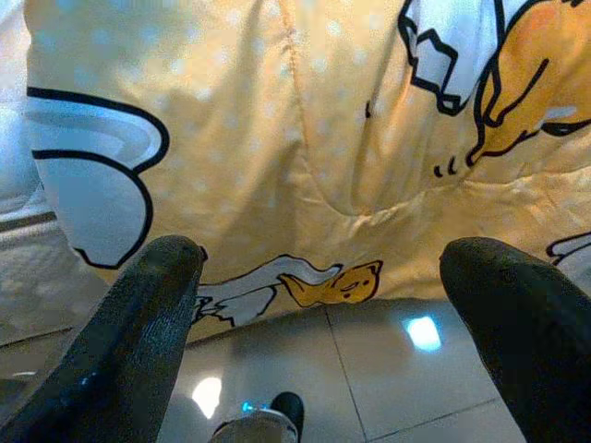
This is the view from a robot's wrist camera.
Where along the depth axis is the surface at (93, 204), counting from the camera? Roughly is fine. 27 centimetres
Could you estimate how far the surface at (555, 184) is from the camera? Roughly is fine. 35 centimetres
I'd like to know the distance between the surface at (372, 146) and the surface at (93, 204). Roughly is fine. 22 centimetres
